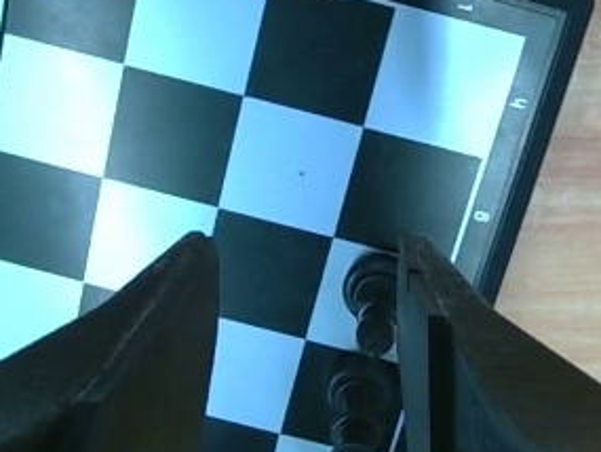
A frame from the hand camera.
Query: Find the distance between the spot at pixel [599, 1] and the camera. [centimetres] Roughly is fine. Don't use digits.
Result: twenty-three centimetres
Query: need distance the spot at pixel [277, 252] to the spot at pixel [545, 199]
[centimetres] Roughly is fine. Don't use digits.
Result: eight centimetres
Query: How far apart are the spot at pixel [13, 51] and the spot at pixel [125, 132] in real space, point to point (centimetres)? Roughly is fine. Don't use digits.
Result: three centimetres
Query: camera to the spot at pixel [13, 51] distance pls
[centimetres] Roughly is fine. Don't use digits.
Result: twenty-three centimetres
